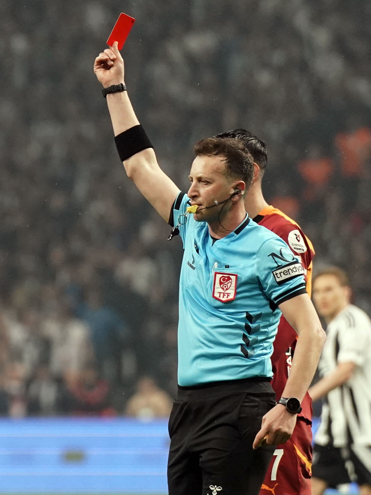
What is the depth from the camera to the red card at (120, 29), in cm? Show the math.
Edge pixels: (126, 14), (110, 45)
Real span parallel to the image plane ≈ 11.0 cm
Span in the image = √((126 - 110)² + (45 - 14)²) = 35 px
Focal length ≈ 4090 px
Distance = focal length × real span / span in the image = 4090 × 11.0 / 35 = 1285.4 cm
